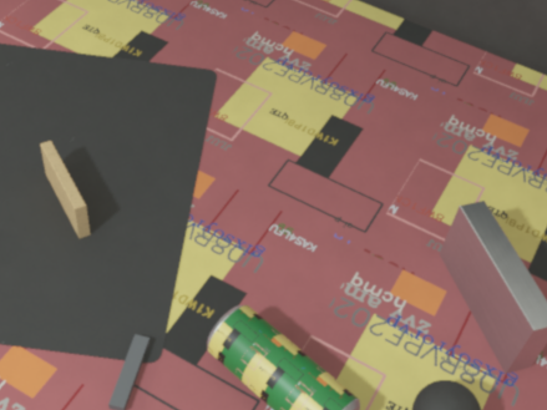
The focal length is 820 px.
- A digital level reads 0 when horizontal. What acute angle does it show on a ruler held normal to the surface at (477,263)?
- 0 deg
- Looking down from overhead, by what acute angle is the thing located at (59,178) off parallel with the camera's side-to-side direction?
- 60 deg
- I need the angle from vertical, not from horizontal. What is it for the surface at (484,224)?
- 90 deg
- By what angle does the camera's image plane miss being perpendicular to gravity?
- 40 deg
